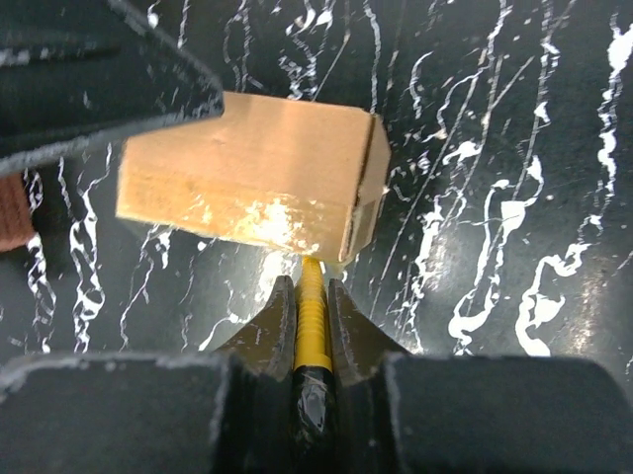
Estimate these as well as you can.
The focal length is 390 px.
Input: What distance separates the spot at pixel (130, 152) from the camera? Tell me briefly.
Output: It's 170 millimeters away.
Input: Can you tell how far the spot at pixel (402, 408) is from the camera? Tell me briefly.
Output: Somewhere near 34 millimeters.
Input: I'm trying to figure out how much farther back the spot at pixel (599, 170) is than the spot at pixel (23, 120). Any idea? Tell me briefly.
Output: The spot at pixel (599, 170) is farther by 128 millimeters.
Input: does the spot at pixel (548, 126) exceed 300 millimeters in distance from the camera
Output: No
